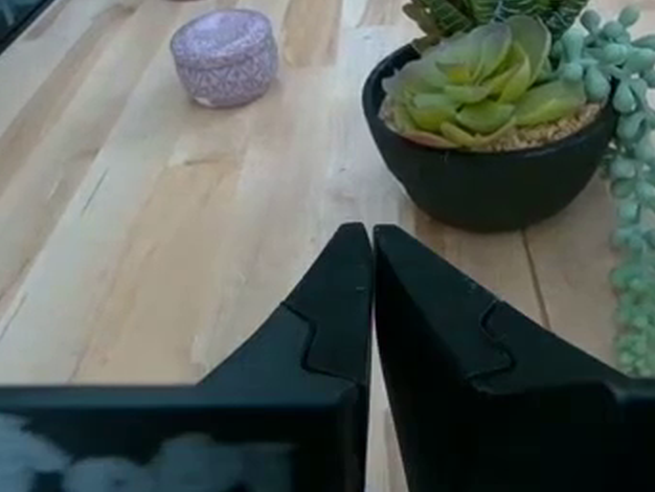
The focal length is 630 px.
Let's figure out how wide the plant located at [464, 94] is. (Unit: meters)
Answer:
0.058 m.
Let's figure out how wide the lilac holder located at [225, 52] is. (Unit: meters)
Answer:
0.059 m.
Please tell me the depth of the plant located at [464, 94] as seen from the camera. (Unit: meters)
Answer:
0.221 m.
